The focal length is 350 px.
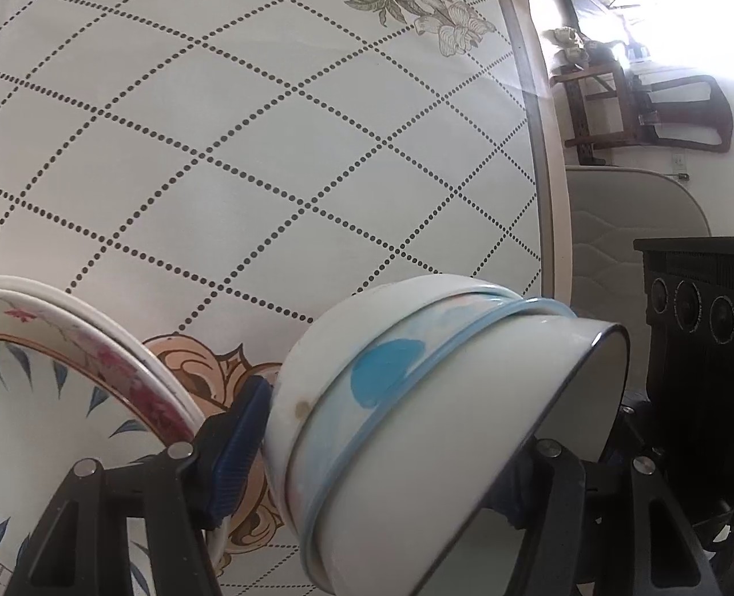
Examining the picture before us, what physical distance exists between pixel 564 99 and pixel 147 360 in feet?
6.793

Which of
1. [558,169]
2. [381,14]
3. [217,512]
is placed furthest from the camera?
[558,169]

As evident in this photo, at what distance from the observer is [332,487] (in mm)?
77

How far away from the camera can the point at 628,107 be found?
1099mm

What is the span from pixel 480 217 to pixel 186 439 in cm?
23.3

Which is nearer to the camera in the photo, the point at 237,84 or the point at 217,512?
the point at 217,512

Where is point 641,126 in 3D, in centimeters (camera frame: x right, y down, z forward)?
(133.5, -81.1, 114.8)

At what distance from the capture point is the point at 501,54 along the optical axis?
23.4cm

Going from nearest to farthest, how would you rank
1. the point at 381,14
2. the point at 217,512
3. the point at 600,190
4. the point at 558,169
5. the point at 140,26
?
the point at 217,512 → the point at 140,26 → the point at 381,14 → the point at 558,169 → the point at 600,190

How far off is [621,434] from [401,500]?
0.143m

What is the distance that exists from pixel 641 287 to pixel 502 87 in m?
0.367

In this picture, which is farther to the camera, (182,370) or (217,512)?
(182,370)

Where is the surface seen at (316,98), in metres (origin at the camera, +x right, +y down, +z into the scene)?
(-0.028, -0.112, 0.172)

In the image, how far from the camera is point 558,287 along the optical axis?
0.310 meters

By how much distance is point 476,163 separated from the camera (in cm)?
23.5

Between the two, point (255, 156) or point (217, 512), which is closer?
point (217, 512)

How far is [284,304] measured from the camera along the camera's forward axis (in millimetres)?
185

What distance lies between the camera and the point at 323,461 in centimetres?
8.3

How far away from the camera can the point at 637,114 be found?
44.35 inches

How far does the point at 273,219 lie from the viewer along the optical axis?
0.174 metres

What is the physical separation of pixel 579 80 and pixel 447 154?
2091 mm

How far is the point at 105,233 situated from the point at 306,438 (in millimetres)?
137

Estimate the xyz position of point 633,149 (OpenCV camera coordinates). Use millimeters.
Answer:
(1513, -826, 1422)
